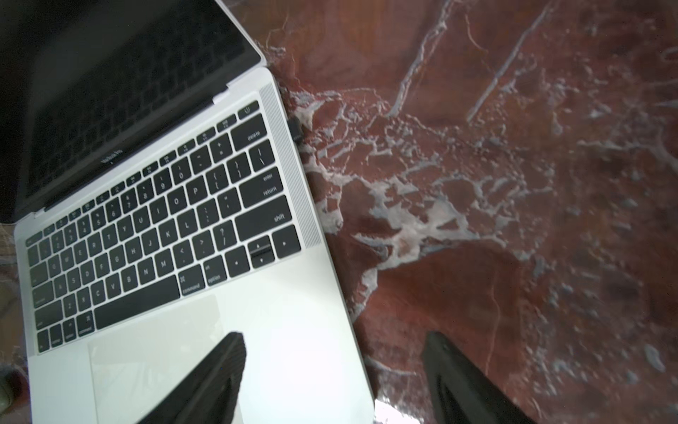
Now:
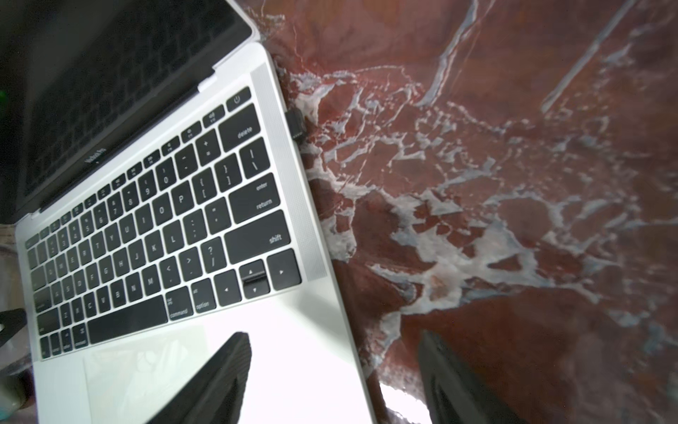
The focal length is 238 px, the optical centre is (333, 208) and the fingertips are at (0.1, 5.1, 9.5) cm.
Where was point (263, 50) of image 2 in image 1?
[270, 73]
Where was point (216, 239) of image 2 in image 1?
[228, 221]
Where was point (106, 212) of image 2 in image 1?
[120, 206]
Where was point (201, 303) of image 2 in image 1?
[213, 277]
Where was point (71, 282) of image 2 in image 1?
[77, 274]
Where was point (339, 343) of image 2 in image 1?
[331, 294]
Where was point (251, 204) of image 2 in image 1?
[259, 191]
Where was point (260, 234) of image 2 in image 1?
[265, 215]
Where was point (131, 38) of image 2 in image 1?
[147, 58]
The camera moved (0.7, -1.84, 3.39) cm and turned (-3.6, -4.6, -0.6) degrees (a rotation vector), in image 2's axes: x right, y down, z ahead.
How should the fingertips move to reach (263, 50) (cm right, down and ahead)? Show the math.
Match in image 1: (270, 73)
Lens distortion: small
Without the rotation = (270, 73) rotated by (3.6, 4.6, 0.6) degrees = (290, 55)
Parallax in x = 290 - 263 = 27 px
Pixels from centre = 290 - 333 = -43 px
Depth = (focal length × move right - pixels from centre × move ahead) / parallax = (238 × 0.7 - (-43) × 3.39) / 27 = (166.6 - (-145.77)) / 27 = 312.37 / 27 = 11.6 cm
Right of the camera ≈ -3.4 cm
Down from the camera ≈ -7.2 cm
Offset = (right, down, depth) - fingertips = (-3.4, -7.2, 11.6) - (0.1, 5.1, 9.5) = (-3.5, -12.3, 2.1) cm
Would the fingertips close on that exact spot? no
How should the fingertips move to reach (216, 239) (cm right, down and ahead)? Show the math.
Match in image 1: (228, 221)
Lens distortion: small
Without the rotation = (228, 221) rotated by (3.6, 4.6, 0.6) degrees = (250, 205)
Parallax in x = 250 - 216 = 34 px
Pixels from centre = 250 - 333 = -83 px
Depth = (focal length × move right - pixels from centre × move ahead) / parallax = (238 × 0.7 - (-83) × 3.39) / 34 = (166.6 - (-281.37)) / 34 = 447.97 / 34 = 13.2 cm
Right of the camera = (x - centre x) × depth / focal length = (216 - 333) × 13.2 / 238 = -6.5 cm
Down from the camera = (y - centre y) × depth / focal length = (239 - 208) × 13.2 / 238 = 1.7 cm
Offset = (right, down, depth) - fingertips = (-6.5, 1.7, 13.2) - (0.1, 5.1, 9.5) = (-6.6, -3.4, 3.7) cm
Would the fingertips close on that exact spot? no
